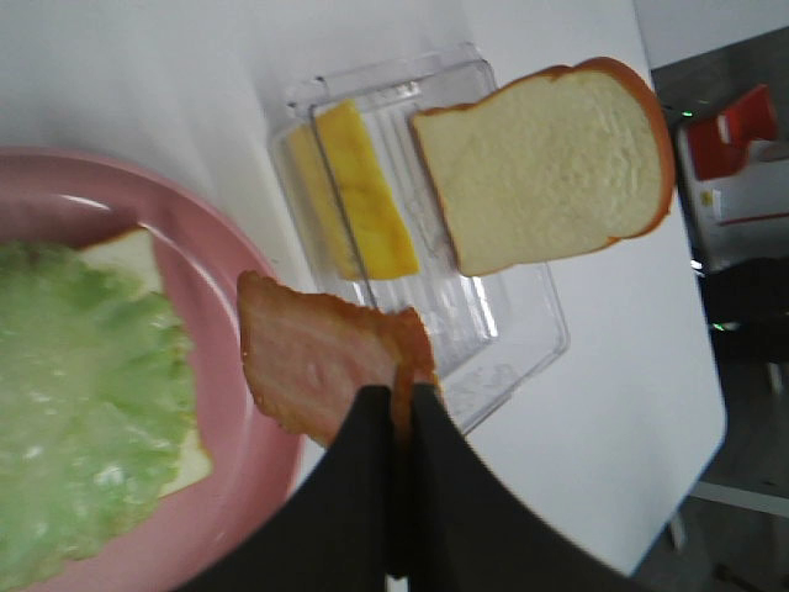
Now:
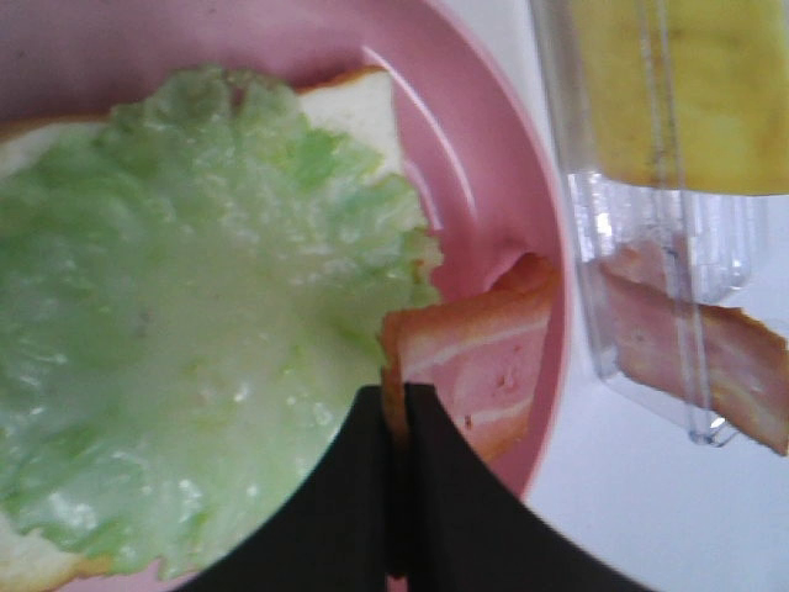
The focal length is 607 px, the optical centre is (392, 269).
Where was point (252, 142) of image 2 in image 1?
[37, 283]
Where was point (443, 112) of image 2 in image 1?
[197, 249]
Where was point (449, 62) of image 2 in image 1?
[190, 217]
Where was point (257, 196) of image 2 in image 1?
[42, 317]
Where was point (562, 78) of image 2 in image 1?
[304, 215]
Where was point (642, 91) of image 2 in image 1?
[337, 222]
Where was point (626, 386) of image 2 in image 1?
hidden
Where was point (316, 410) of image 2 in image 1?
[94, 463]
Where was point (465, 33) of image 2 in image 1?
[194, 200]
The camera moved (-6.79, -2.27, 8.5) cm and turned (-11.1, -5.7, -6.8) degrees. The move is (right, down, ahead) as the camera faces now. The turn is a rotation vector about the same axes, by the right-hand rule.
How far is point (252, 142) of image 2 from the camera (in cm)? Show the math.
In image 1: (37, 283)
Lens distortion: small
With the camera's turn undone = (37, 283) rotated by (11.1, 5.7, 6.8) degrees = (115, 129)
Parallax in x = 115 - 252 = -137 px
Pixels from centre = 115 - 392 = -277 px
Depth = (focal length * move right - pixels from centre * move ahead) / parallax = (607 * (-6.79) - (-277) * 8.5) / (-137) = (-4121.53 - (-2354.5)) / (-137) = -1767.03 / (-137) = 12.9 cm
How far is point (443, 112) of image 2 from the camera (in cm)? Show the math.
In image 1: (197, 249)
Lens distortion: small
With the camera's turn undone = (197, 249) rotated by (11.1, 5.7, 6.8) degrees = (268, 112)
Parallax in x = 268 - 443 = -175 px
Pixels from centre = 268 - 392 = -124 px
Depth = (focal length * move right - pixels from centre * move ahead) / parallax = (607 * (-6.79) - (-124) * 8.5) / (-175) = (-4121.53 - (-1054)) / (-175) = -3067.53 / (-175) = 17.5 cm
